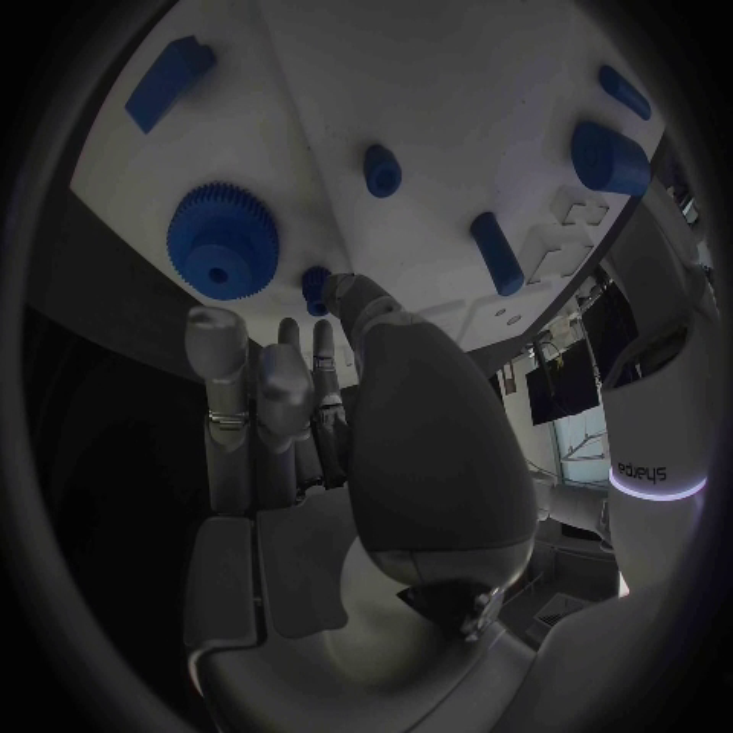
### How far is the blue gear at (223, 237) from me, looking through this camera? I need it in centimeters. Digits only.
7.3

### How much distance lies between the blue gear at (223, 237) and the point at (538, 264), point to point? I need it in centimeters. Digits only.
21.1

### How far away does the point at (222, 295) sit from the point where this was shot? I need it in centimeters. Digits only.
9.7

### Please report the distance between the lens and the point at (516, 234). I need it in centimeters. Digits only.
11.6

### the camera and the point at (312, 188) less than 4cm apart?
no

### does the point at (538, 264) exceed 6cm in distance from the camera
yes

